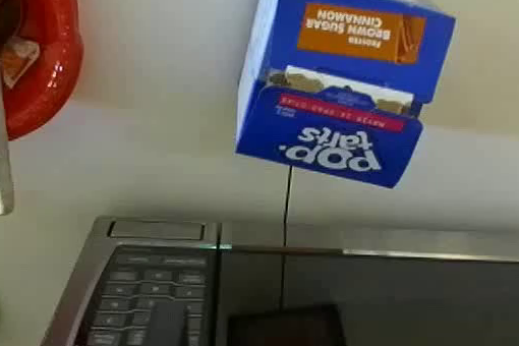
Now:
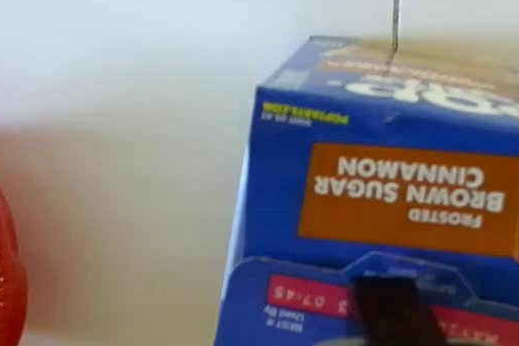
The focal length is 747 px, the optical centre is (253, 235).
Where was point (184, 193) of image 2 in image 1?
[177, 1]
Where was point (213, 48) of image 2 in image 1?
out of view
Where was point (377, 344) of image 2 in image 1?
on the gripper
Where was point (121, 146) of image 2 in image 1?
out of view
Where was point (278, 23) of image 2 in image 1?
out of view
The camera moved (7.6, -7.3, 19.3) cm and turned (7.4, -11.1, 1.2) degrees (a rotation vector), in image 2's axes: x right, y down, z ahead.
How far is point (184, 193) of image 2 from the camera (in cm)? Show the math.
Same point in image 1: (177, 1)
Lens distortion: small
Without the rotation = (177, 1) rotated by (-7.4, 11.1, -1.2) degrees = (319, 104)
Disparity in x = 319 - 184 = 135 px
Pixels from centre = 319 - 253 = 66 px
Depth = (focal length * move right - pixels from centre * move ahead) / disparity = (747 * 7.6 - 66 * 19.3) / 135 = (5677.2 - 1273.8) / 135 = 4403.4 / 135 = 32.6 cm
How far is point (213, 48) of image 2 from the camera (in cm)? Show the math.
Same point in image 1: out of view, so can't triangulate
Estimated depth ~ 30.1 cm
